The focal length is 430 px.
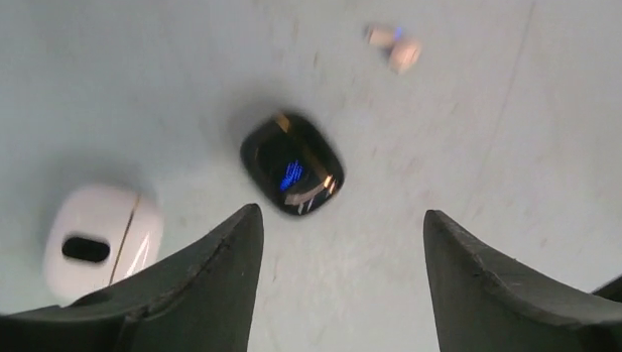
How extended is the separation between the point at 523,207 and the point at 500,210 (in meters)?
0.019

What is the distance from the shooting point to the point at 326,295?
253mm

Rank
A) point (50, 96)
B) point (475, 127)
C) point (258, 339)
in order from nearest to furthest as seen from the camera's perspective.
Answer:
1. point (50, 96)
2. point (258, 339)
3. point (475, 127)

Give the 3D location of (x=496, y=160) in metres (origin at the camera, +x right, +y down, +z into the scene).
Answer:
(0.123, -0.010, 0.276)

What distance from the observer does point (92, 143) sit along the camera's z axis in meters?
0.214

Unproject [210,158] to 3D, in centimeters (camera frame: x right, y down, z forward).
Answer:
(-5.1, -0.9, 22.9)

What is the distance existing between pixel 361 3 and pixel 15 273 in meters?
0.220

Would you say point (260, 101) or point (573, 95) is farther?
point (573, 95)

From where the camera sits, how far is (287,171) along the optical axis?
21.7 cm

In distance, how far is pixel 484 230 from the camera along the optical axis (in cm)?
27.9

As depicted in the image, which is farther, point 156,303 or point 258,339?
point 258,339

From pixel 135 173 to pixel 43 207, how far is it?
0.138 feet

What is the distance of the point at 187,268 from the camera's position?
0.097 meters

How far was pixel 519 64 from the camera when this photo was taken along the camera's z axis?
273mm

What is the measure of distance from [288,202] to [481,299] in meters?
0.142

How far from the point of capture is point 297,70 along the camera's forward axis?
236mm

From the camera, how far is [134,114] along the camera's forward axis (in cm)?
21.8

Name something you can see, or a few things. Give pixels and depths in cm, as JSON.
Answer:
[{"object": "white case", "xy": [102, 240], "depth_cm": 19.7}, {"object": "black case", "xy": [293, 162], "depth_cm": 21.7}]
